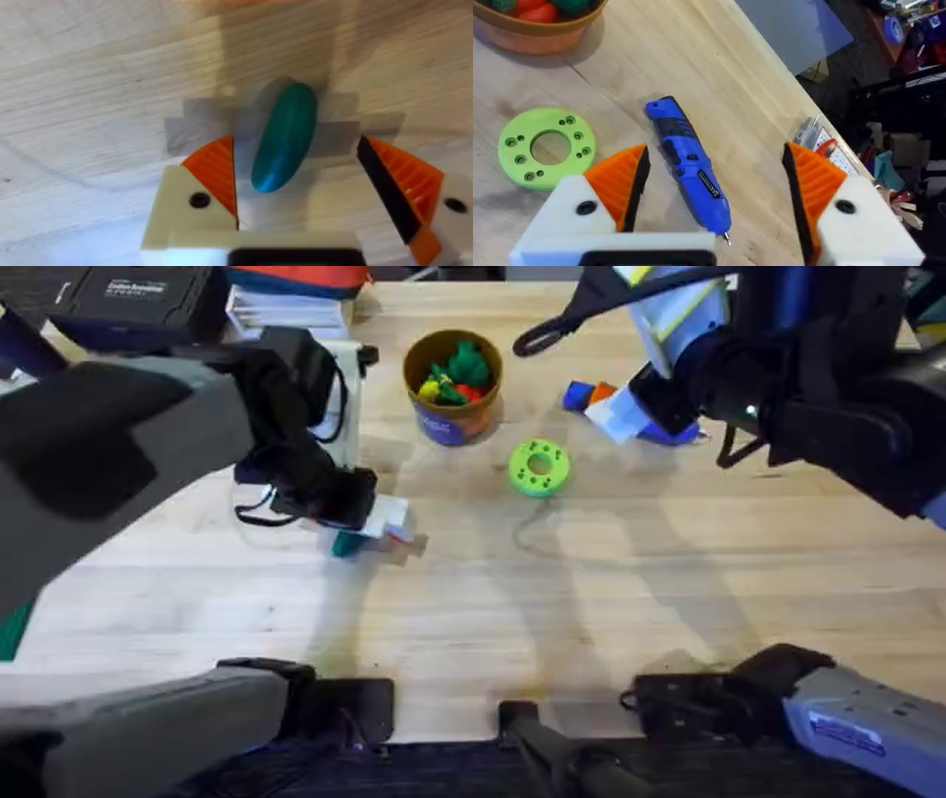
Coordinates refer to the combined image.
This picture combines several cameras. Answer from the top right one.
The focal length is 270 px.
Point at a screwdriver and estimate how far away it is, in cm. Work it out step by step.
Location: (687, 162)
Opposite edges: (674, 177), (710, 160)
Apparent size = √((710 - 674)² + (177 - 160)²) = 40 px
True size ≈ 5.2 cm
Distance = focal length · true size / apparent size = 270 · 5.2 / 40 = 35.1 cm
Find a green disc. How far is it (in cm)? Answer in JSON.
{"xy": [543, 144], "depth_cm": 29.2}
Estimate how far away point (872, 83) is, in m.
2.487
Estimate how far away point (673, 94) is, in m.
0.400
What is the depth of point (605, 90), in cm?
34.5
